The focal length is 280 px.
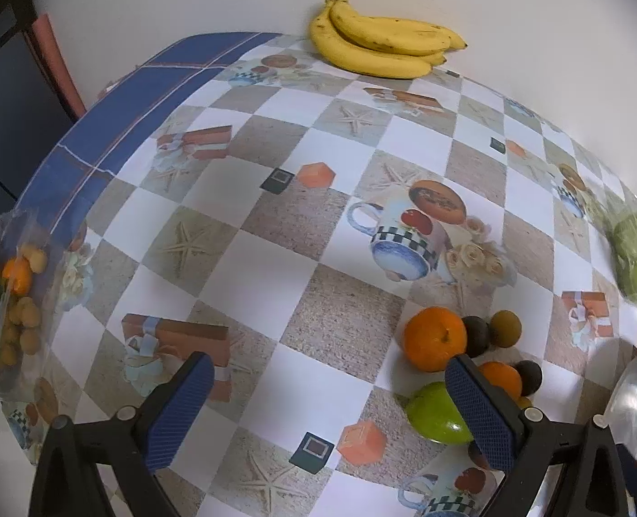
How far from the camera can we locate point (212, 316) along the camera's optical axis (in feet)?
0.581

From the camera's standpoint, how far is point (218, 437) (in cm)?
14.2

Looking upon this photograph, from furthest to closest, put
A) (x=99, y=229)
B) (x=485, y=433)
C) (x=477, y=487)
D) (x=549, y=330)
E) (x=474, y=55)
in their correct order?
(x=474, y=55) → (x=99, y=229) → (x=549, y=330) → (x=477, y=487) → (x=485, y=433)

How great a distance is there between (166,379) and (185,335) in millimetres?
35

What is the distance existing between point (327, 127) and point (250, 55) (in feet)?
0.748

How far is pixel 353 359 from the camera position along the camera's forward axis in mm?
166

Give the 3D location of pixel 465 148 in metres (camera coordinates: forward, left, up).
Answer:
(0.242, -0.150, 0.115)

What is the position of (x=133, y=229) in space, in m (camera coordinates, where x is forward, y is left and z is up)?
(0.207, 0.164, 0.028)

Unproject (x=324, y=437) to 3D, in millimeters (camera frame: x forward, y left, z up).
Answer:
(144, -3, -109)

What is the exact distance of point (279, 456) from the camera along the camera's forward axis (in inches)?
5.46

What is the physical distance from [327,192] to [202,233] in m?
0.103

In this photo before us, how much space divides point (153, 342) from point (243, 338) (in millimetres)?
70

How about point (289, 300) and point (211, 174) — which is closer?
point (289, 300)

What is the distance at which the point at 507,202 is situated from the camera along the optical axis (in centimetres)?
21.6

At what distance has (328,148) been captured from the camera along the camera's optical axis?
236 mm

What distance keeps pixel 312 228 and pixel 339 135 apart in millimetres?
104

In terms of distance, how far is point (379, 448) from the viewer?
14.0 cm

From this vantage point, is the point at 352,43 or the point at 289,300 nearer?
the point at 289,300

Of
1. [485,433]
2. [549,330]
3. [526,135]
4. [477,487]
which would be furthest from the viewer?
[526,135]

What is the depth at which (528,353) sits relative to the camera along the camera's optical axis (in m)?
0.161

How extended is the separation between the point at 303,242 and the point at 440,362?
0.400 feet

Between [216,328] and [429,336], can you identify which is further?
[216,328]

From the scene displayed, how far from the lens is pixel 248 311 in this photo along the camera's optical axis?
0.179 m
